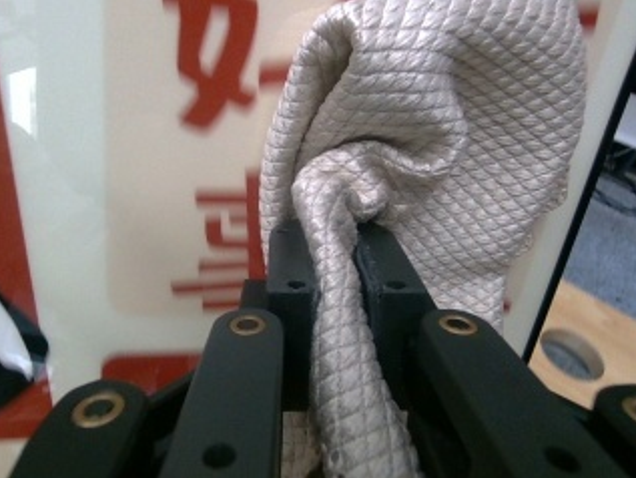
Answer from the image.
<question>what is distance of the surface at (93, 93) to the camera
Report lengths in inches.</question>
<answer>Roughly 3.6 inches.</answer>
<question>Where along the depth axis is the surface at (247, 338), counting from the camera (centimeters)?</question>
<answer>Roughly 6.8 centimeters.</answer>
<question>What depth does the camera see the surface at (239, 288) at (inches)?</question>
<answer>It's 4.5 inches away.</answer>
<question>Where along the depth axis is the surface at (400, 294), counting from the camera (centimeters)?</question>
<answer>Around 7.8 centimeters.</answer>
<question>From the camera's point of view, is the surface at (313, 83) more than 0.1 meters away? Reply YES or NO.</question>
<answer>NO.</answer>
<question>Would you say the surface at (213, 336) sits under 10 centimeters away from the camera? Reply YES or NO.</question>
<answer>YES.</answer>
